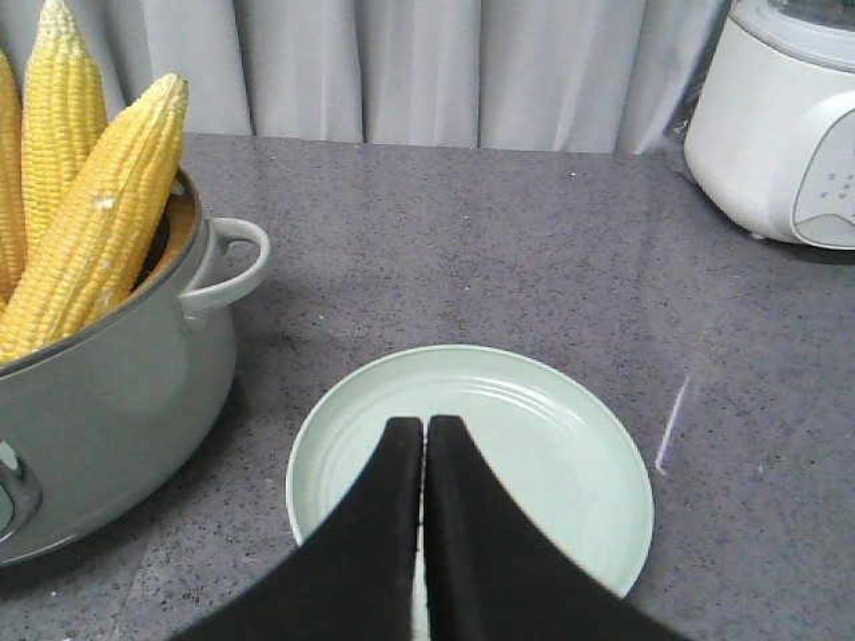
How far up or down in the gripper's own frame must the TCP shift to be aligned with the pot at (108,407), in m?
down 0.086 m
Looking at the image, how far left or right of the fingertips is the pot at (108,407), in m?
left 0.146 m
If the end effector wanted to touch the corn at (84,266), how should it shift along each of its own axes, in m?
left 0.175 m; down 0.036 m; forward 0.226 m
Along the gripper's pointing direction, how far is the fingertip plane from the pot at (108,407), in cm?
about 16.8 cm
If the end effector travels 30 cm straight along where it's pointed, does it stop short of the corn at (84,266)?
no
